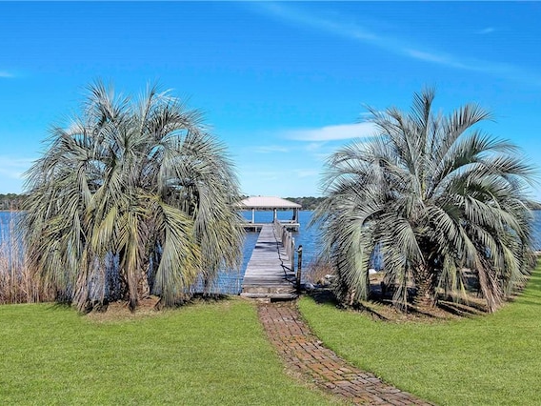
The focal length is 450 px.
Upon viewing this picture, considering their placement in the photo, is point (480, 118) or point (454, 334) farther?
point (480, 118)

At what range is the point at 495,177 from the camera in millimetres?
7743

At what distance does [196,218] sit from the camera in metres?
8.22

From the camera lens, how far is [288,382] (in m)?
4.91

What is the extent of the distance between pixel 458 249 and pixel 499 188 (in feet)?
4.57

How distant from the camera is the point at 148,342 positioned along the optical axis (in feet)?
21.0

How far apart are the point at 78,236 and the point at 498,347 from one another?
257 inches

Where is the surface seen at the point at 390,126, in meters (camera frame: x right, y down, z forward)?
(2.26, -1.44, 8.45)

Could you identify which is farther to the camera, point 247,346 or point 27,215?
point 27,215

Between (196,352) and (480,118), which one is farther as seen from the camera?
(480,118)

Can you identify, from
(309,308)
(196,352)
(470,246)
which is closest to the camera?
(196,352)

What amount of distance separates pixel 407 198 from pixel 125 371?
16.9ft

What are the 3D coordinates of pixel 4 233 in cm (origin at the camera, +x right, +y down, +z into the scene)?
(-612, 71, 1062)

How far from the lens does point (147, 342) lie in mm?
6401

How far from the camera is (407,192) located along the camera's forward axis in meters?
8.01

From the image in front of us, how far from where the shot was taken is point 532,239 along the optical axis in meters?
8.36

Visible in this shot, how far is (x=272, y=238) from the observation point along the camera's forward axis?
25.6m

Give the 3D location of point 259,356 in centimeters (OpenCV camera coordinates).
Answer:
(-14, 197, 583)

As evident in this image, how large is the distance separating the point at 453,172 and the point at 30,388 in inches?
278

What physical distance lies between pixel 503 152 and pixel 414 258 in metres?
2.41

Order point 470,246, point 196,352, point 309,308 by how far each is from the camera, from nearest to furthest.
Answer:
point 196,352 < point 470,246 < point 309,308

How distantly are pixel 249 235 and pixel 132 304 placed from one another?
27.0 m

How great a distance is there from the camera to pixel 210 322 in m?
7.54
